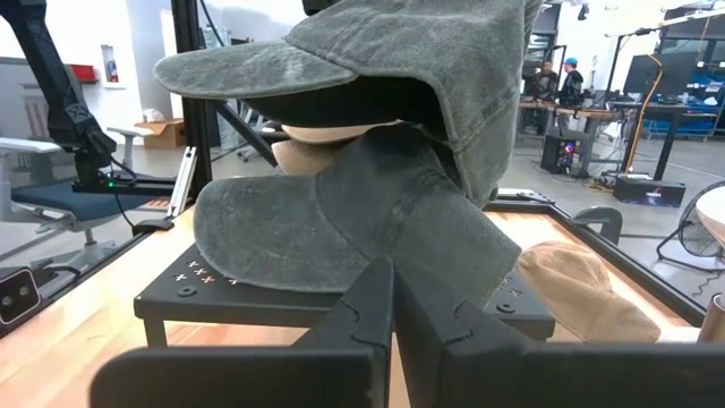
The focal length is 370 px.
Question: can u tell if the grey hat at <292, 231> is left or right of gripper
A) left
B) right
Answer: A)

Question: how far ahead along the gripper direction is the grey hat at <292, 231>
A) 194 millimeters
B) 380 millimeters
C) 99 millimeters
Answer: C)

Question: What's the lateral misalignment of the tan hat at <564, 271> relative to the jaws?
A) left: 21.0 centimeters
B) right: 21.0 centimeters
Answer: B)

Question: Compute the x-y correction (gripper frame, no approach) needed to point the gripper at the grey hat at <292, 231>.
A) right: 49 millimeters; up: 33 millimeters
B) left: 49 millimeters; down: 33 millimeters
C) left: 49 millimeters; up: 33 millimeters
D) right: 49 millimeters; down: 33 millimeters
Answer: B)

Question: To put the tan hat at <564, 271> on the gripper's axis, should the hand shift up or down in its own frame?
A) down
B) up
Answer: A)

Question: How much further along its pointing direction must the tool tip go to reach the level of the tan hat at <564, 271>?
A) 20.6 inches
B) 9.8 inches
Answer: B)

